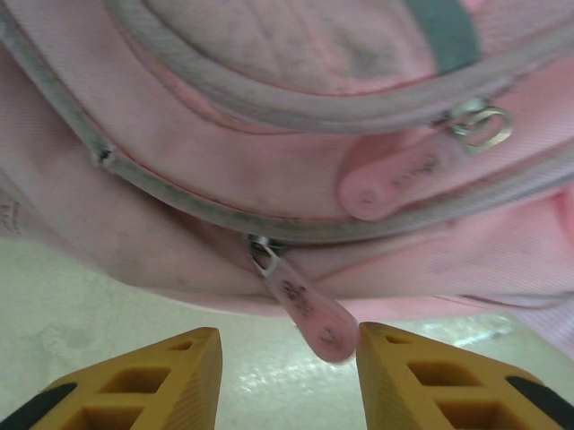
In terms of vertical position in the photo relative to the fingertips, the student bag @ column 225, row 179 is further up.
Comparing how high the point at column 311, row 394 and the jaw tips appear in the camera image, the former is lower.
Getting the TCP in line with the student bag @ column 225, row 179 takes 1.5 centimeters left and 4.1 centimeters up.
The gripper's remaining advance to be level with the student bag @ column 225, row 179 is 1.2 centimeters.
